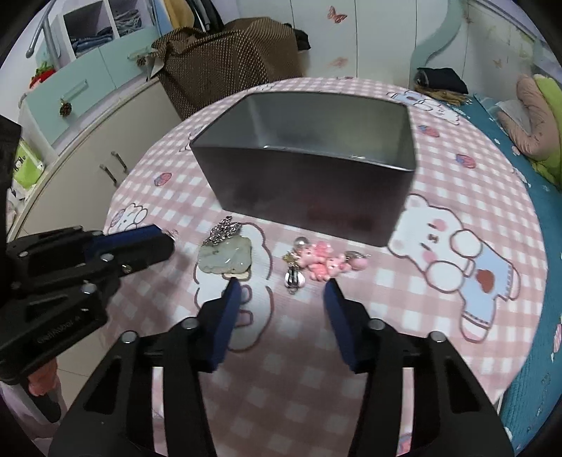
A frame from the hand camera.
Input: Give a pixel on a pale green jade pendant, and its distance along the optical axis in centimeters. Write "null" for anything that's not in the picture.
Output: (227, 258), 15cm
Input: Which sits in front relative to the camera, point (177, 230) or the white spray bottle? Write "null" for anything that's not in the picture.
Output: null
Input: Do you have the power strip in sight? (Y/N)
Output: N.
Input: point (106, 288) or point (129, 75) nearer to camera
Output: Point (106, 288).
